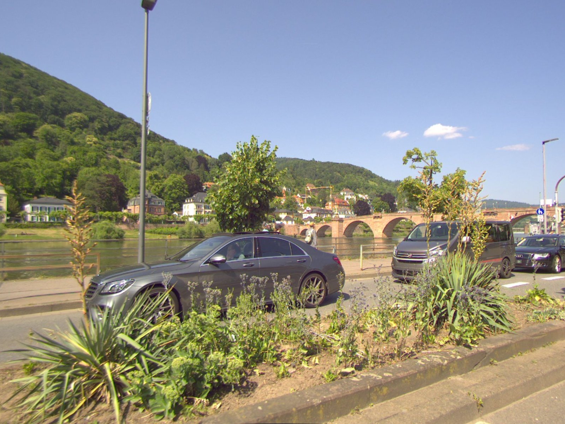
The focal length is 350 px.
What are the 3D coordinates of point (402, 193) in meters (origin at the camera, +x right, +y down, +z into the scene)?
(7.28, -1.11, 21.15)

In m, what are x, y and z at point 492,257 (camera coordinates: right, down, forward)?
(6.86, 1.44, 11.38)

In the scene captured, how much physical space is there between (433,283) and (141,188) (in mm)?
7380

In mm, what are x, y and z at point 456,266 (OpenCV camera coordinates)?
(2187, 664, 4373)

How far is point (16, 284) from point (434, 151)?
62.2 ft

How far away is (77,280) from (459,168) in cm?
1935

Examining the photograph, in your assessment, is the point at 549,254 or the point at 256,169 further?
the point at 549,254

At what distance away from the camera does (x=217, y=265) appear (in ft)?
19.7

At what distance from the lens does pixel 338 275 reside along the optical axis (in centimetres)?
464

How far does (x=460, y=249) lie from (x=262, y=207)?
30.5ft

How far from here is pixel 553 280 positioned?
1048cm

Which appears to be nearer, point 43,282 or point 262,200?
point 43,282

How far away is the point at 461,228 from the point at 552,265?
1190 cm

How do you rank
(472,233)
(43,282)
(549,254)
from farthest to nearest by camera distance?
(549,254), (43,282), (472,233)

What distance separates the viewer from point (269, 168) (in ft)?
40.8

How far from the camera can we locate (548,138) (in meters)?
22.2

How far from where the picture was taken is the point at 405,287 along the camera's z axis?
31.3 feet

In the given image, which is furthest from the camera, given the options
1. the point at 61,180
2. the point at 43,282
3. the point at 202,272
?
the point at 43,282

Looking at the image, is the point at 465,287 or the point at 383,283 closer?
the point at 465,287

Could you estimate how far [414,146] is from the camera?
20.2m

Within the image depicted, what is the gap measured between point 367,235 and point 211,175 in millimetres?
8819

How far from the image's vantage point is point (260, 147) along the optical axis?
13487 mm

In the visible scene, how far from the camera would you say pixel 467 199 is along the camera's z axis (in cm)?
461
